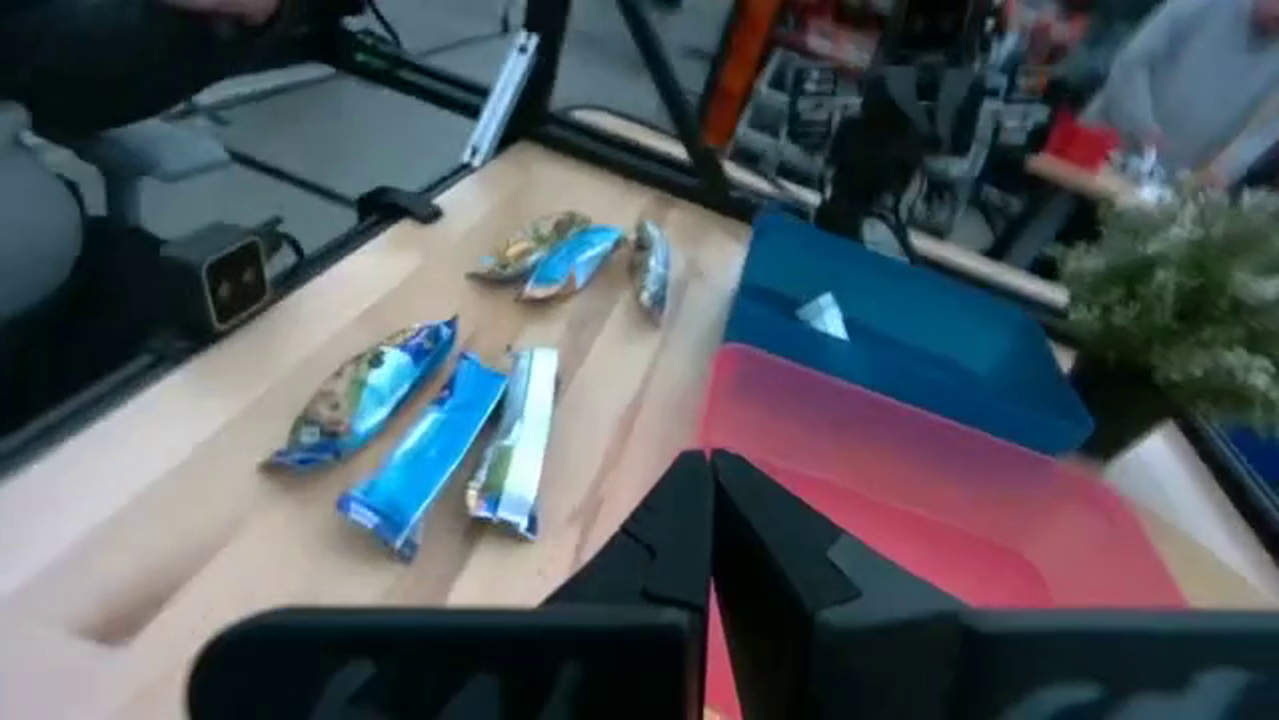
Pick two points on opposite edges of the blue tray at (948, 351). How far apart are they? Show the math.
True size ~ 26.2 cm
Opposite edges: (743, 273), (1069, 388)
Size in the image = sqrt((1069 - 743)**2 + (388 - 273)**2) = 346 px
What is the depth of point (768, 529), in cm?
7.5
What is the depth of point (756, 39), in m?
2.166
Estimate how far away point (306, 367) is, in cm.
35.5
